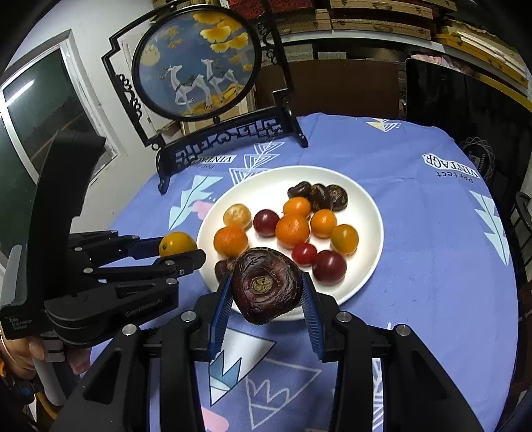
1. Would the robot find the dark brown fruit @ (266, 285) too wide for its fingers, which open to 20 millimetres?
yes
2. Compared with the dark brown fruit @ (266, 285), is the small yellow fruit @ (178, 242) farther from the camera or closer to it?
farther
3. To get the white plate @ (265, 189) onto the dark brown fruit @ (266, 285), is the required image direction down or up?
down
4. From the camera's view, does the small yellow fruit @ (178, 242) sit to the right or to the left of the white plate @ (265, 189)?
left
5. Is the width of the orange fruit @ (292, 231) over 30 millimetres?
yes
